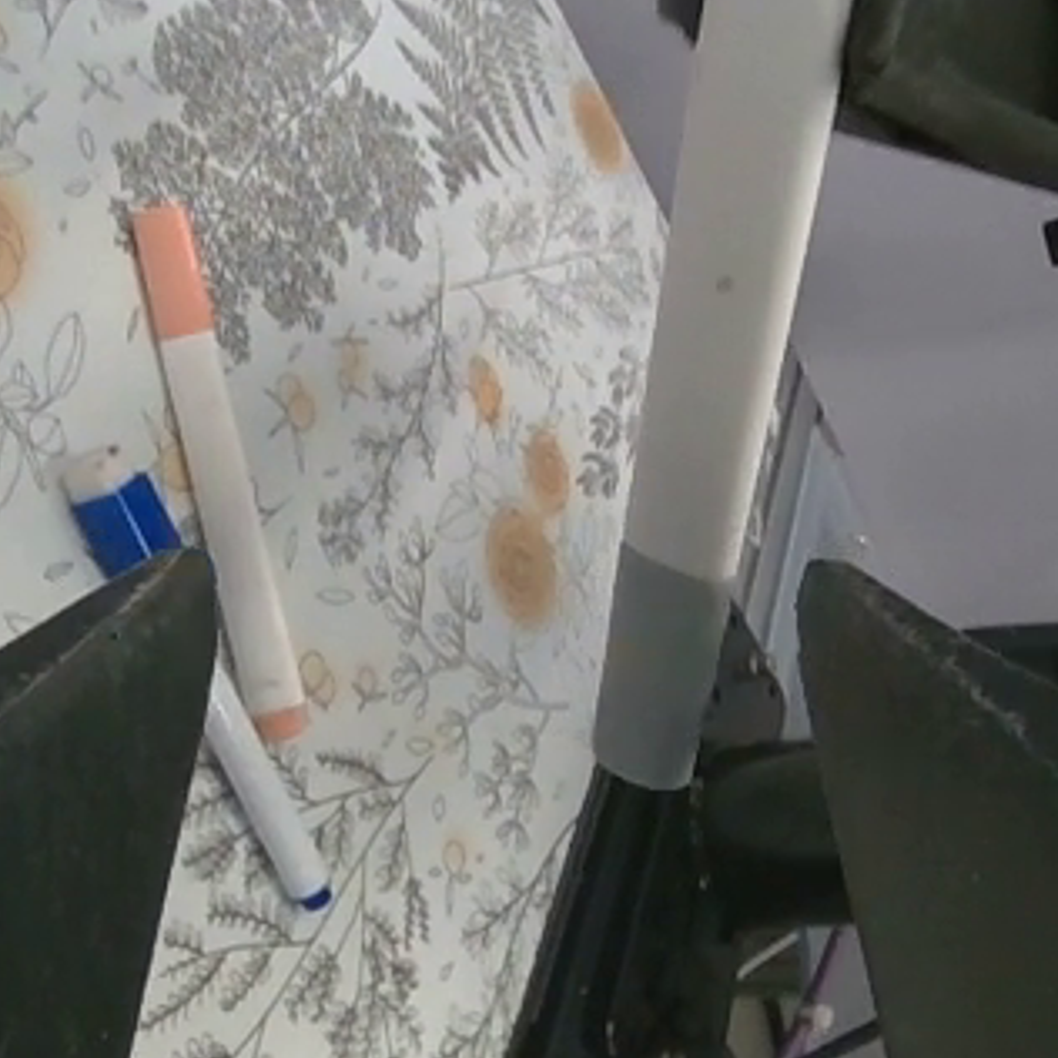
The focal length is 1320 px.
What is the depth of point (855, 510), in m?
0.714
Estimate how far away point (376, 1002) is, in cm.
30.5
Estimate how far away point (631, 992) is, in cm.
38.5
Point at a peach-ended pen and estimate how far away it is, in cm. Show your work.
Location: (182, 313)
Opposite edges: (155, 206), (281, 736)
Size in pixels = √((281 − 155)² + (736 − 206)²) = 545 px
Physical size ≈ 12.2 cm
Depth = focal length × physical size / size in pixels = 1320 × 12.2 / 545 = 29.5 cm
